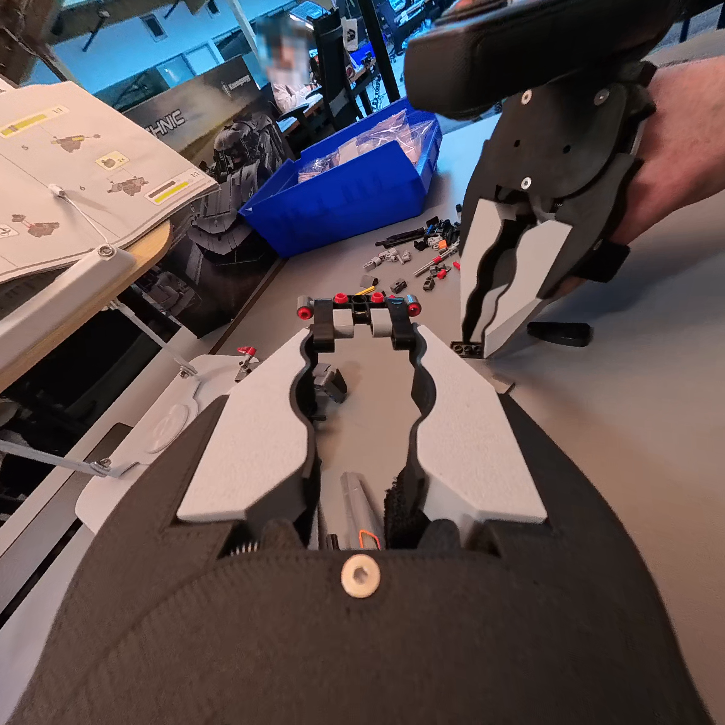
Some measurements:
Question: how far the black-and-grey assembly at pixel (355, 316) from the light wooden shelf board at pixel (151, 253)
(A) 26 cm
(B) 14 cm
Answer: (A)

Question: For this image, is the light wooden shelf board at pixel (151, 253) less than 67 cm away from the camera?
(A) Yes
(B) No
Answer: (A)

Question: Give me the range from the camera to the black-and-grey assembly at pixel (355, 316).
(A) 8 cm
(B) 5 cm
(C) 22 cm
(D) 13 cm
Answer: (D)

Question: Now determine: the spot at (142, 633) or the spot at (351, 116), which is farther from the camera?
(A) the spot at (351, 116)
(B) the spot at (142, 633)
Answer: (A)

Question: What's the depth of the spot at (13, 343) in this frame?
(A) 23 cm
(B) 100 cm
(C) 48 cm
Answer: (A)

